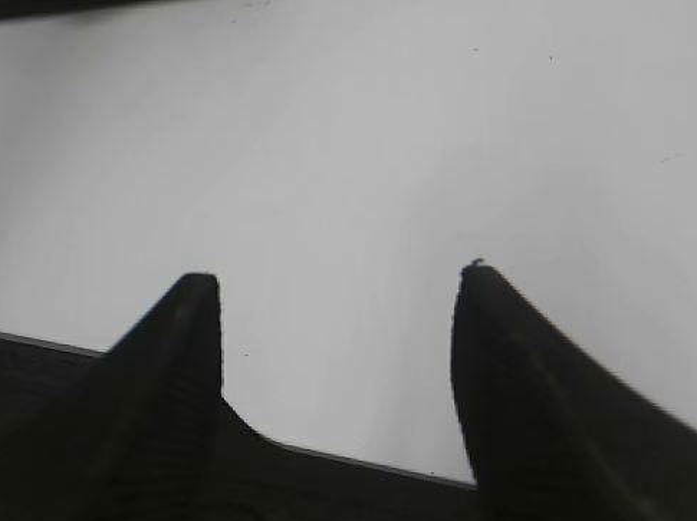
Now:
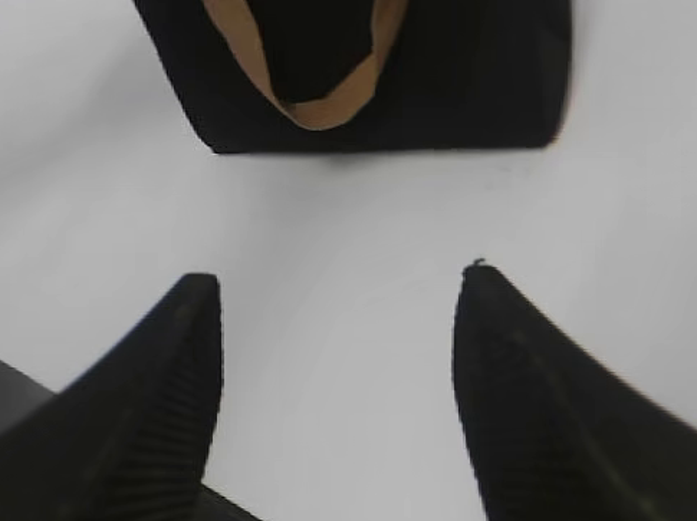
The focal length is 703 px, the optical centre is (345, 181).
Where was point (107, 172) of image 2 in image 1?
out of view
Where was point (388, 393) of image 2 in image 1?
[161, 214]
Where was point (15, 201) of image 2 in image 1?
out of view
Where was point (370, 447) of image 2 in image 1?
[148, 262]
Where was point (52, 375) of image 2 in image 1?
out of view
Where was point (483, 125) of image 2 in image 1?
out of view
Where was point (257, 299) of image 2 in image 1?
[11, 158]
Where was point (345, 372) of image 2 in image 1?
[115, 205]
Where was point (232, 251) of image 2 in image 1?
out of view
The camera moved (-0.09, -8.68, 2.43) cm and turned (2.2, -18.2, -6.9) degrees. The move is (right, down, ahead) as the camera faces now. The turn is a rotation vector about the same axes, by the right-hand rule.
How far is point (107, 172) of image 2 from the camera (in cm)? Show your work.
In image 1: out of view, so can't triangulate
Depth ≈ 56.2 cm
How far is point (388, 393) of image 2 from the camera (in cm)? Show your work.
In image 1: (161, 214)
Lens distortion: small
Corrected for the turn = (161, 214) rotated by (-2.2, 18.2, 6.9) degrees = (384, 231)
Parallax in y = 231 − 393 = -162 px
Pixels from centre = 231 − 181 = 50 px
Depth = (focal length × move down − pixels from centre × move ahead) / parallax = (703 × (-8.68) − 50 × 2.43) / (-162) = (-6102.04 − 121.5) / (-162) = -6223.54 / (-162) = 38.4 cm
